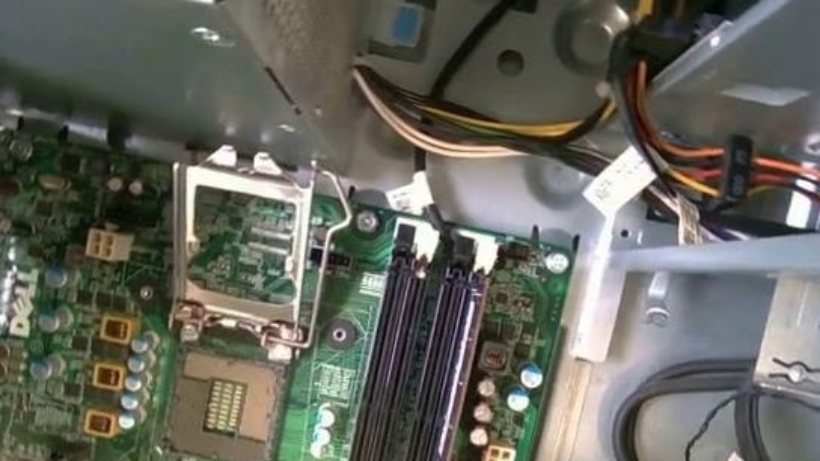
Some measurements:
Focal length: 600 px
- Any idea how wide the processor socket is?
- 4.1 cm
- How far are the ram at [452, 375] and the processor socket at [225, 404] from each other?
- Approximately 8.8 cm.
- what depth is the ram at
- The camera is 21.2 cm from the ram.
